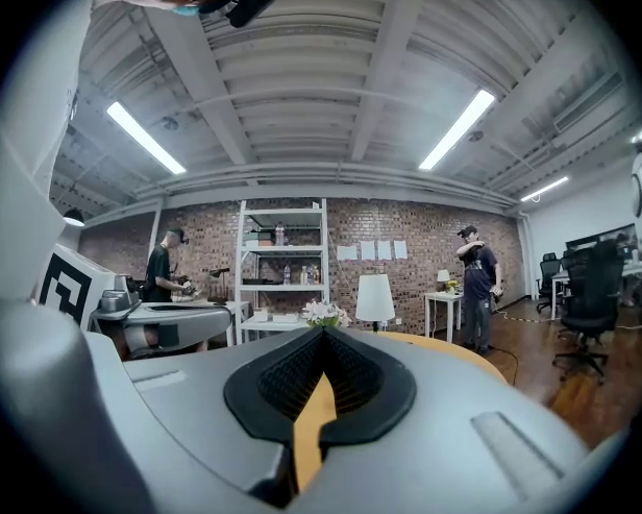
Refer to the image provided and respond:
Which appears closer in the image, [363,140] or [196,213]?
[363,140]

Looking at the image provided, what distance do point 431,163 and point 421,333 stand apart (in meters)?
2.452

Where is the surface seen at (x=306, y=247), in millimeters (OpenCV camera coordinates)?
(-147, -98, 1622)

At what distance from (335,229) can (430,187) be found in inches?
71.70

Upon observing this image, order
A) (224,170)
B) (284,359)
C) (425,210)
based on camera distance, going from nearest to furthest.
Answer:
1. (284,359)
2. (224,170)
3. (425,210)

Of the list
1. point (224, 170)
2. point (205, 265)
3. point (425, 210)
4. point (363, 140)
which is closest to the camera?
point (363, 140)

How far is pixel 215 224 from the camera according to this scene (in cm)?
221.2

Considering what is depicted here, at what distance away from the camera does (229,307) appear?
168.7cm

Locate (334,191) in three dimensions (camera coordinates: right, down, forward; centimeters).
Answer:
(20.6, -104.7, 236.3)

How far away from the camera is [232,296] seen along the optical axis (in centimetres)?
209.3

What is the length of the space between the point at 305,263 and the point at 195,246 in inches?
72.12

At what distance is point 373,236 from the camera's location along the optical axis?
229.6cm

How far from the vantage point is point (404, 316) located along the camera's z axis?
2152mm

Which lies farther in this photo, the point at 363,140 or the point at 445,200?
the point at 445,200

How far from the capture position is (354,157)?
72.83 inches

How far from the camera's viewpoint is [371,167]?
1901 millimetres

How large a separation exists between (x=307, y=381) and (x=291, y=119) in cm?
226.2

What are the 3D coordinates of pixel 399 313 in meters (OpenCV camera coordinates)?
(1.181, 0.862, 2.156)

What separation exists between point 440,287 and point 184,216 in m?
4.562

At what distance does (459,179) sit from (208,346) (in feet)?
17.075

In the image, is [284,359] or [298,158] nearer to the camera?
[284,359]

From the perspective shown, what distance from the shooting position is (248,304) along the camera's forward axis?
2087 mm

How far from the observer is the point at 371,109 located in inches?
43.42
